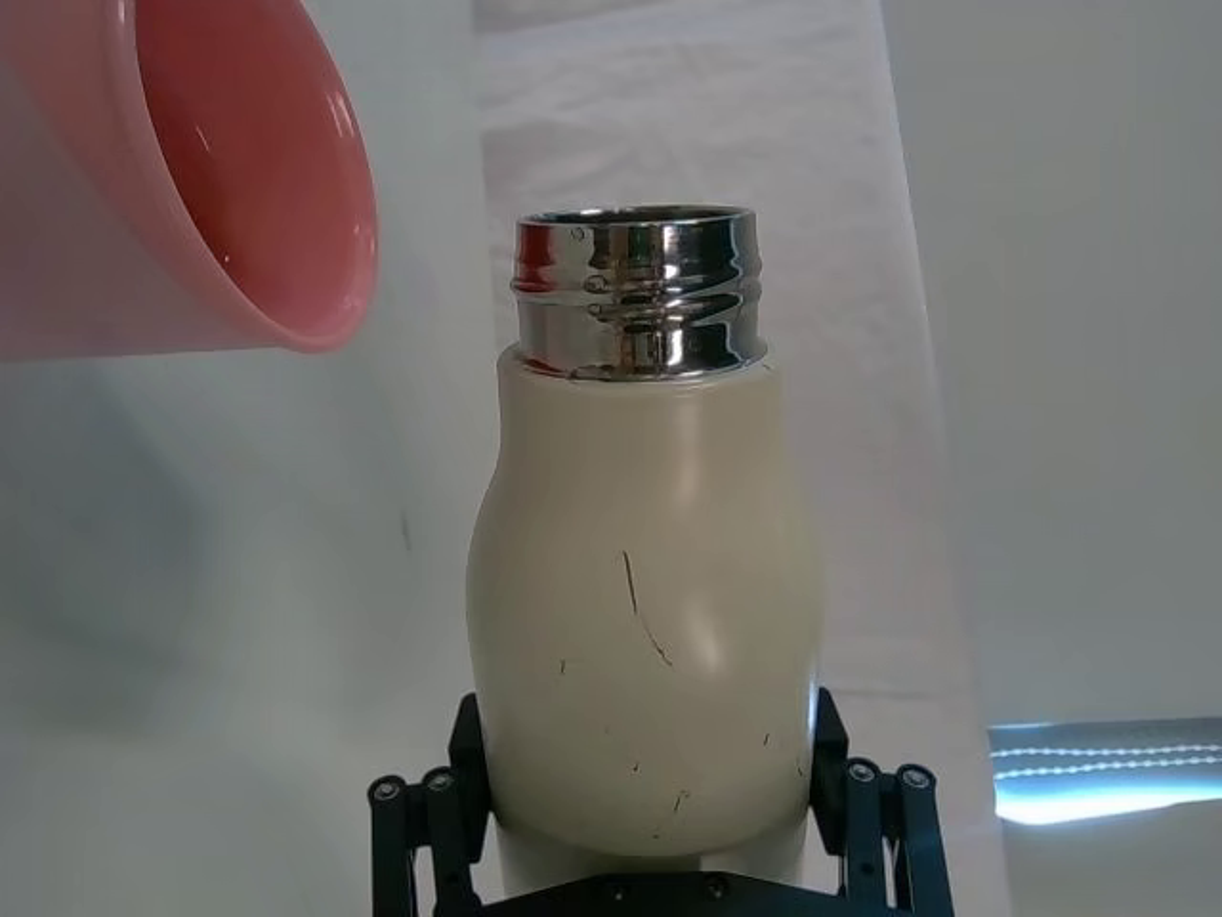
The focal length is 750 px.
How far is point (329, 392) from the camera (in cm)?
29.2
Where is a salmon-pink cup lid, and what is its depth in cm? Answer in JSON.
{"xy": [149, 182], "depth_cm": 9.5}
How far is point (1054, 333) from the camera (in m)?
0.648
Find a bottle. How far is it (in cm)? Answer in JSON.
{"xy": [646, 610], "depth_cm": 12.2}
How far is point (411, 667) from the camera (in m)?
0.337
